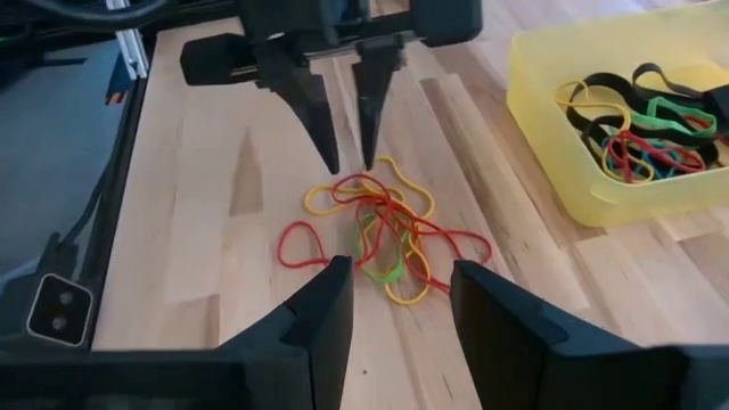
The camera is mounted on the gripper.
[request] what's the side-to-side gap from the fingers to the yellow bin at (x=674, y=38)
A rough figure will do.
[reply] Right by 29 centimeters
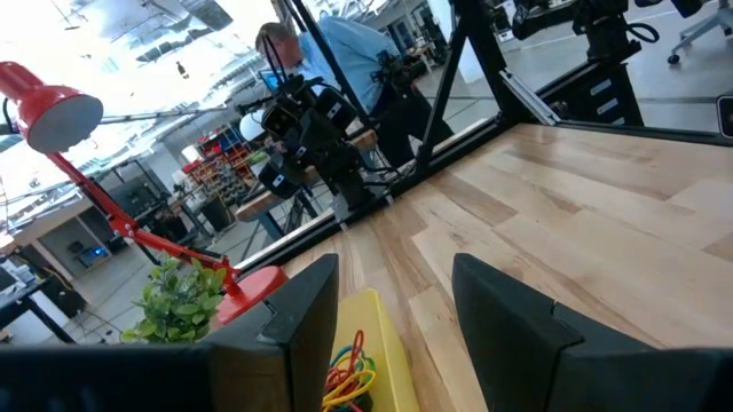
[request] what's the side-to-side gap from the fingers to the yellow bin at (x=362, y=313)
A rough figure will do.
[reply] Left by 2 centimeters
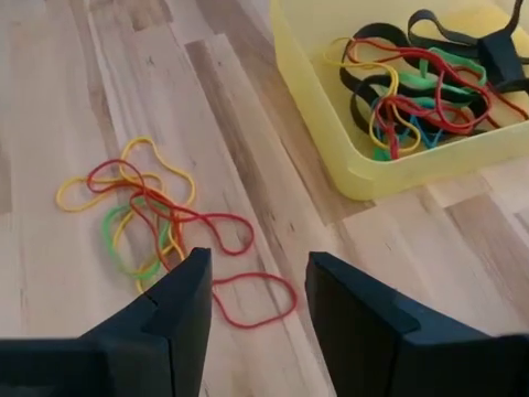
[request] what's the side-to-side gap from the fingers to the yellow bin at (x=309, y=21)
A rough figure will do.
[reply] Right by 6 centimeters
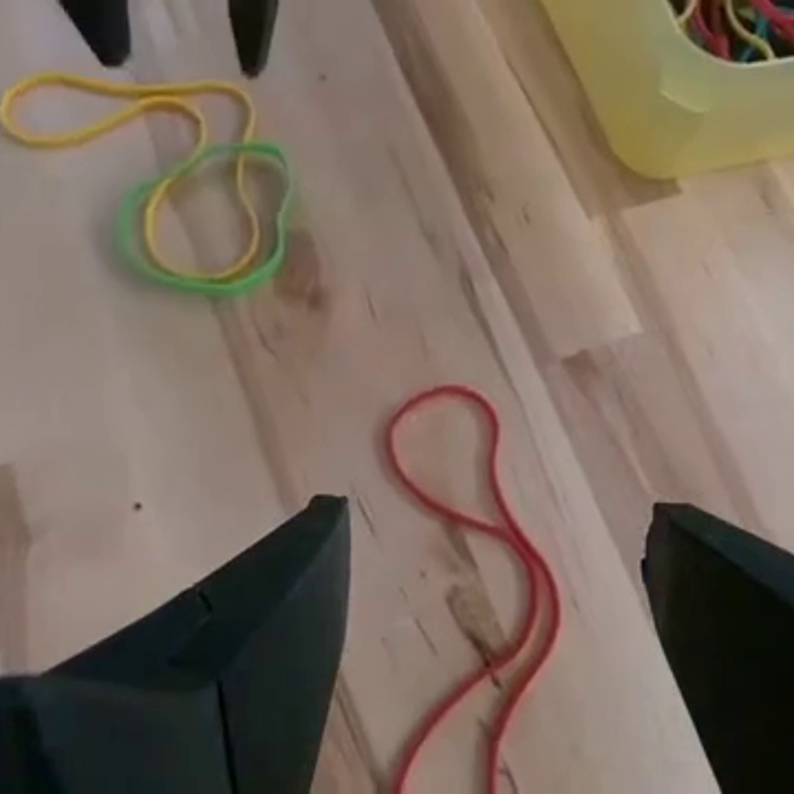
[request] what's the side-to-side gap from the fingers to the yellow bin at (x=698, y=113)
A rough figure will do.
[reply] Right by 7 centimeters
